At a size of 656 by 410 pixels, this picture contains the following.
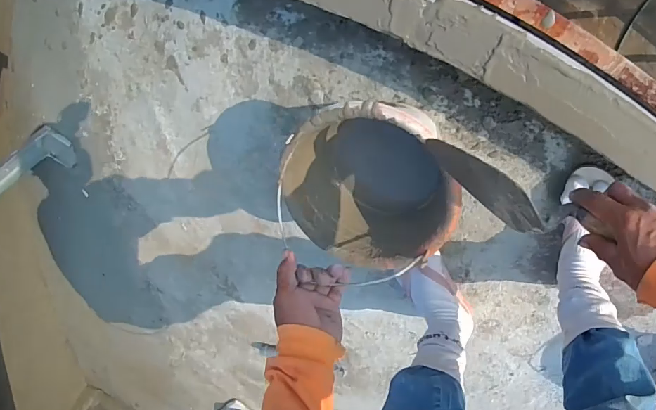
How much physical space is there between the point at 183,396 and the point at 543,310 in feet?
5.178

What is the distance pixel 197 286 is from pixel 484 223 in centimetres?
80.3

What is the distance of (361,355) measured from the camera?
41.31 inches

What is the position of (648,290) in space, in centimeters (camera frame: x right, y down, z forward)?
(24.9, 5.9, 26.7)

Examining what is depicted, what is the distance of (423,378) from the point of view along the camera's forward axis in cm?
59.2

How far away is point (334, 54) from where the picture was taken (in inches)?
26.32

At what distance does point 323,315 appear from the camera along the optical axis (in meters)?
0.470

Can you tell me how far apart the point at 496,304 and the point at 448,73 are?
46.3 centimetres

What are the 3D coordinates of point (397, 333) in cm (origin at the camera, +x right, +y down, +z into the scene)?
(15.5, 29.2, 94.3)

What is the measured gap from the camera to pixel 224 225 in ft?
3.204

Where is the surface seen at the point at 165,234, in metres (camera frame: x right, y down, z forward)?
(-0.431, 0.055, 1.082)

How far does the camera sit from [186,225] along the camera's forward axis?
40.53 inches

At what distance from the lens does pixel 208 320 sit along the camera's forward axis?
124.7 centimetres

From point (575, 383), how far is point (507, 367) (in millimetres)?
468

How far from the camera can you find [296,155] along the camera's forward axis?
0.601 metres

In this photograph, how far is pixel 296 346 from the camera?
1.346 ft

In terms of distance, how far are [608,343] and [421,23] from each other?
0.467 metres
